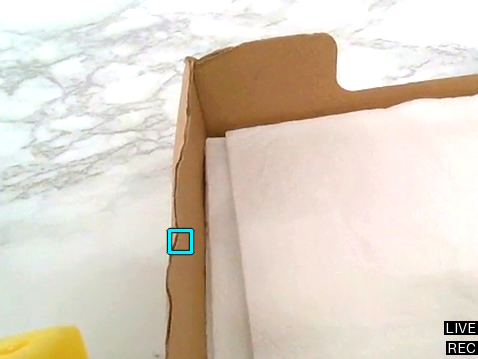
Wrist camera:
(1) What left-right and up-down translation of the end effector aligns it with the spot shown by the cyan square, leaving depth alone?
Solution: Left by 3.6 cm / up by 0.3 cm.
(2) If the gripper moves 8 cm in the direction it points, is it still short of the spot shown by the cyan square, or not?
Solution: No.
